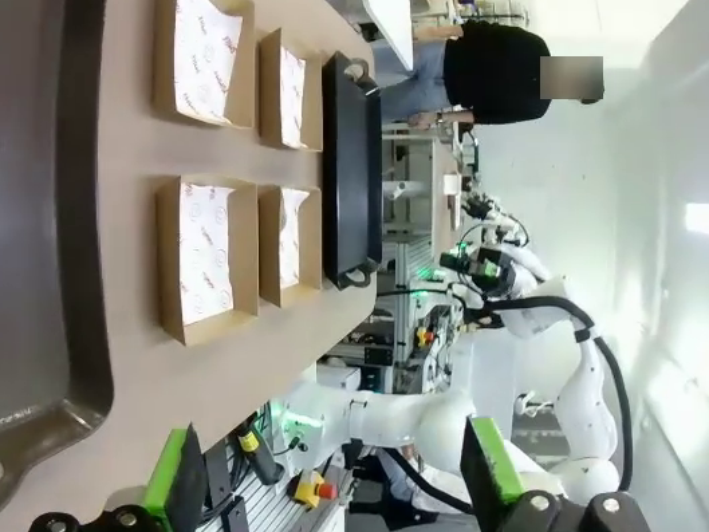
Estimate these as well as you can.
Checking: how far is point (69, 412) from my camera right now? It's roughly 11.0 inches from the lens.
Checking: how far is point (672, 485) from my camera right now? It's roughly 103.0 inches from the lens.
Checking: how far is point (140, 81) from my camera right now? It's roughly 13.9 inches from the lens.
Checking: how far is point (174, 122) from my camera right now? It's roughly 15.8 inches from the lens.
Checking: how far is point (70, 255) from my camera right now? It's roughly 11.2 inches from the lens.
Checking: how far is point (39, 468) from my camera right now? It's roughly 10.2 inches from the lens.
